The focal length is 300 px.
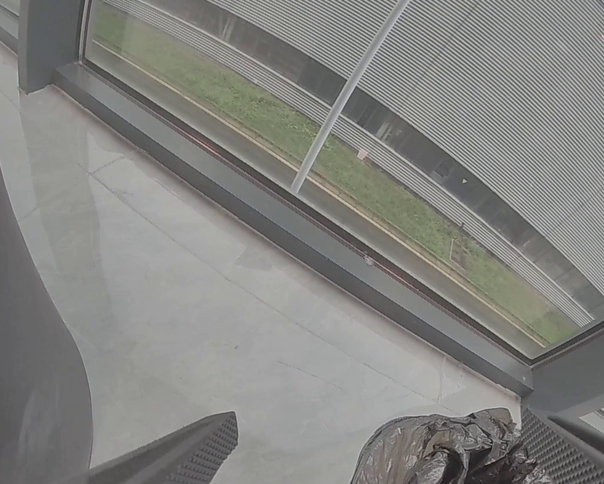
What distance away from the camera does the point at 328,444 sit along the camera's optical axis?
0.379 m

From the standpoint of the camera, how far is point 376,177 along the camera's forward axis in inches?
20.58

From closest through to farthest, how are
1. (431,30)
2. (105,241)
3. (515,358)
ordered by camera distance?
(431,30), (105,241), (515,358)

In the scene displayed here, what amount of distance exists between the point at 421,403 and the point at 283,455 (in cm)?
27.2

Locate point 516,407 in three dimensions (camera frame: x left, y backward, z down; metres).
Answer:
(-0.494, -0.532, 0.397)

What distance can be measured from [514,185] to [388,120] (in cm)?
23.6

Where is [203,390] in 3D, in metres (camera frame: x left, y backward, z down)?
(0.138, -0.376, 0.192)

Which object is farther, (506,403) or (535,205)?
(506,403)

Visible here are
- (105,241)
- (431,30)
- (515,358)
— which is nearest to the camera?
(431,30)

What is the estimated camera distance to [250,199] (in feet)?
1.872

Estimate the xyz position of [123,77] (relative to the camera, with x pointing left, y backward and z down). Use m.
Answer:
(0.429, -0.632, -0.377)

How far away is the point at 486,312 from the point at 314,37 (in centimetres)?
63.3

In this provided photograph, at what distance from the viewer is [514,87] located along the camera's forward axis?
34.3 cm

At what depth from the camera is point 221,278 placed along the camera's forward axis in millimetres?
498

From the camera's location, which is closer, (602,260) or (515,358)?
(602,260)

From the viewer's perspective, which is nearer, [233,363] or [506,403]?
[233,363]

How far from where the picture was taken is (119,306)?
1.330ft

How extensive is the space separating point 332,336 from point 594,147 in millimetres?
536

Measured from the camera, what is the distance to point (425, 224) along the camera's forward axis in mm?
528

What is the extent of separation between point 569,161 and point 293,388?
55.9 cm

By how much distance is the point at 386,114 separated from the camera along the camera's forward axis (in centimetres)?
45.7

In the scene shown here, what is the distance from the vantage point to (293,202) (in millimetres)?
605

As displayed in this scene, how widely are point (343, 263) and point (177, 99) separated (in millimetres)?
488
